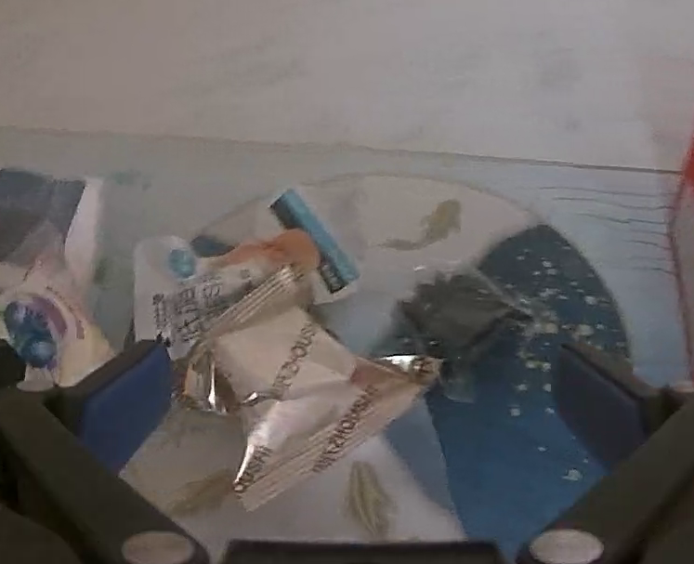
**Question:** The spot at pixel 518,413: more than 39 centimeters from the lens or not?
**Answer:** No

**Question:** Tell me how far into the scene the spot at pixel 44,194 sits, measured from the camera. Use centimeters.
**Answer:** 33.5 centimeters

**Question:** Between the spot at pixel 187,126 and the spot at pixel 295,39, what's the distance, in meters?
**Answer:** 0.131 meters

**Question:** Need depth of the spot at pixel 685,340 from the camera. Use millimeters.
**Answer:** 317 millimeters

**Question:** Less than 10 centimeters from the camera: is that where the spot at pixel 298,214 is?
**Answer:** No

